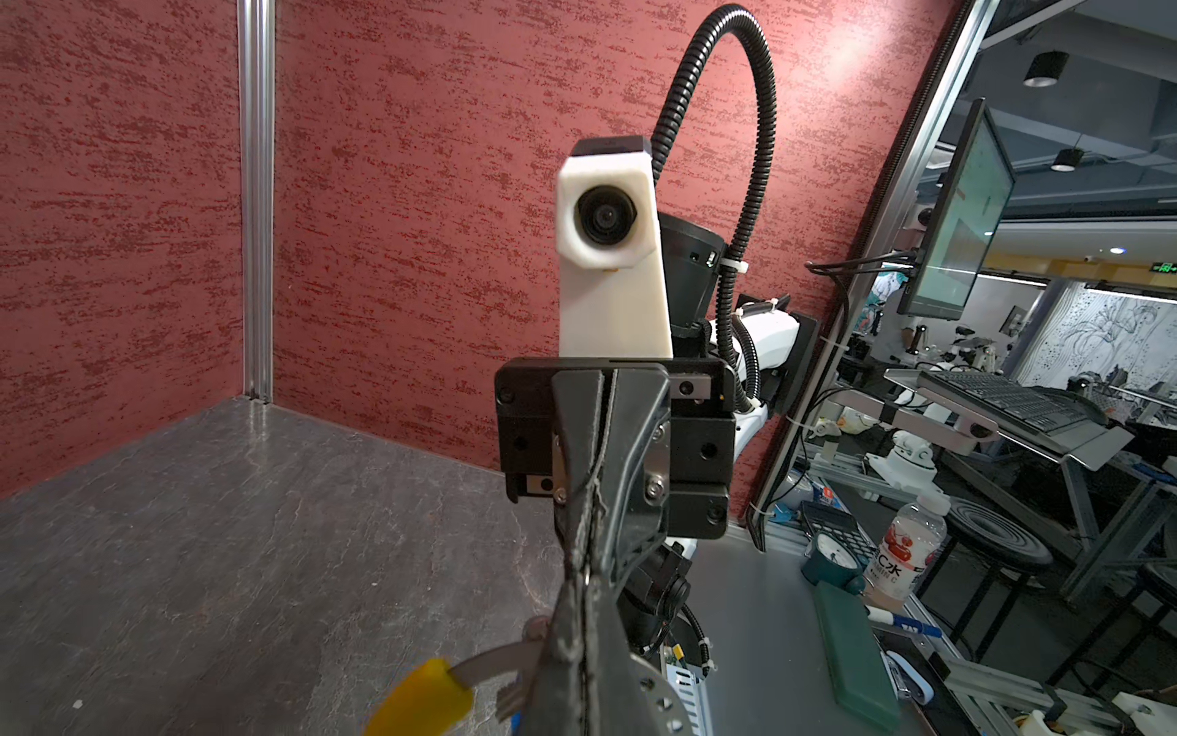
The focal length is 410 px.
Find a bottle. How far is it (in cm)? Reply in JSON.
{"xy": [917, 532], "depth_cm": 66.0}
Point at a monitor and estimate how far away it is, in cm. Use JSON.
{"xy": [975, 195], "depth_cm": 54.0}
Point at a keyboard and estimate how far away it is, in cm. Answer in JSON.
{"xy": [1027, 410], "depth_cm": 49.7}
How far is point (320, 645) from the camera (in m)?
0.433
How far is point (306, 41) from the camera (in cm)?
66.1
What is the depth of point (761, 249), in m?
0.688
